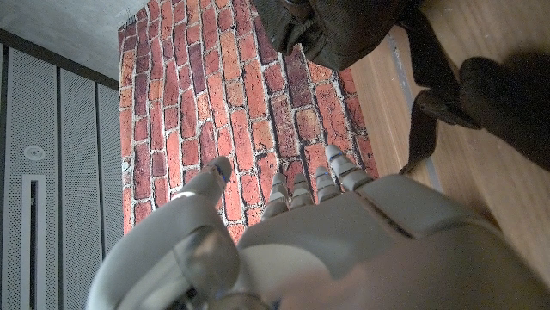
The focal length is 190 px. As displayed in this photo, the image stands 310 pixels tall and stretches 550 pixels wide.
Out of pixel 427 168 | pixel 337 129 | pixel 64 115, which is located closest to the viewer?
pixel 427 168

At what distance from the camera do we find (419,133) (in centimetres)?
19.4

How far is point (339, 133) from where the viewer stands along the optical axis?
51.2 centimetres

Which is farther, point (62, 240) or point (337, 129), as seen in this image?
point (62, 240)

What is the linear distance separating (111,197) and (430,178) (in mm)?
1673

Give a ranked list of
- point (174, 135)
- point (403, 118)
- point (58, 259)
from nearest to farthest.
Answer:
point (403, 118) → point (174, 135) → point (58, 259)

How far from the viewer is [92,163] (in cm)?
124.4

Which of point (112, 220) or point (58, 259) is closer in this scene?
point (58, 259)

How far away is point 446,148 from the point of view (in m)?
0.191

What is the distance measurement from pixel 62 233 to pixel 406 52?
1604mm

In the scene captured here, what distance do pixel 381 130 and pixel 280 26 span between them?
0.267 metres

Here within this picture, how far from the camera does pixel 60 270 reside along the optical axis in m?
1.000

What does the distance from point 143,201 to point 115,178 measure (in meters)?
0.937

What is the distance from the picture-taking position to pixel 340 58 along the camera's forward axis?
18.4cm

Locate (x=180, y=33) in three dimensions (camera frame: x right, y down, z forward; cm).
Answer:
(-36.9, -47.2, 77.6)

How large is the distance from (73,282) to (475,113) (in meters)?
1.622

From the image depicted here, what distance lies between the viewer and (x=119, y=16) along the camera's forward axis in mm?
1051

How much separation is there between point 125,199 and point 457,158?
0.859 m

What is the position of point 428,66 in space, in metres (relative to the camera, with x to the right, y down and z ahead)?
(0.130, -0.070, 0.157)

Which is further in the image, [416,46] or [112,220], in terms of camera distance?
[112,220]

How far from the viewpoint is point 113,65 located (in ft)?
4.446

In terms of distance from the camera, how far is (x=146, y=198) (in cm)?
66.9

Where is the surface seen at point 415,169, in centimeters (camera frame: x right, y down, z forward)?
(20.2, 1.2, 26.7)
